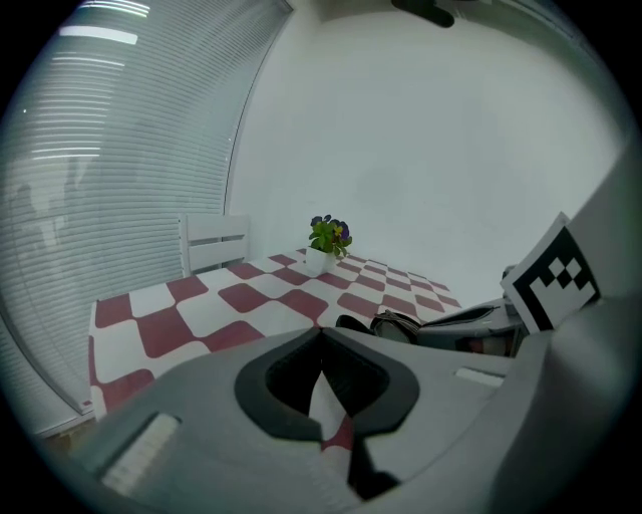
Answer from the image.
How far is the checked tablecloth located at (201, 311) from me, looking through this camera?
I'd say 18.1 cm.
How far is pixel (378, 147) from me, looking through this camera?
I'd say 55.6 cm.
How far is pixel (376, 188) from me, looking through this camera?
I'd say 59.9 cm.
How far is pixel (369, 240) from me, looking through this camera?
I'd say 65.8 cm.
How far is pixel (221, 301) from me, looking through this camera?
I'd say 21.5 cm.
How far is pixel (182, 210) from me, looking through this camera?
I'd say 48.0 cm.
